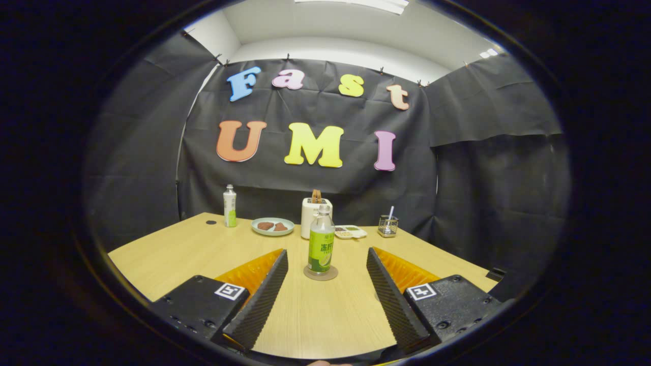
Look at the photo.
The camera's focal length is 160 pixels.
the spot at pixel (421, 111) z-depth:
104.8 cm
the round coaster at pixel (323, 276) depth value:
35.8 cm
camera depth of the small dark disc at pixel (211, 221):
61.8 cm
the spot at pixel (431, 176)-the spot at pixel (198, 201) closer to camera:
the spot at pixel (198, 201)
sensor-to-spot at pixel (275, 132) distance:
87.7 cm
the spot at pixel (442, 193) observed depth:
96.6 cm
